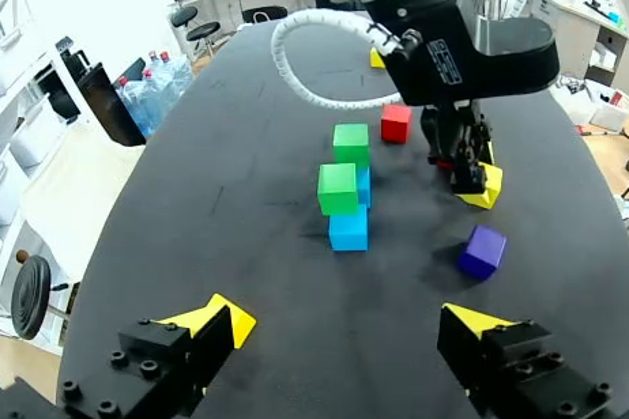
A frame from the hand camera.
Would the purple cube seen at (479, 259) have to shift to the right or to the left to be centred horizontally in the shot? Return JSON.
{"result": "left"}
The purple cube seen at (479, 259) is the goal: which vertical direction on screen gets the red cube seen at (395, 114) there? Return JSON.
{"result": "down"}
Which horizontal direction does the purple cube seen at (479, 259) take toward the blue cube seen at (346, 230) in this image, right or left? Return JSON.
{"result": "left"}
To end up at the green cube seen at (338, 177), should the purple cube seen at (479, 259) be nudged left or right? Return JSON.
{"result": "left"}
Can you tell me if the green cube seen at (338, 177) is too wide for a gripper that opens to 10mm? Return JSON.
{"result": true}
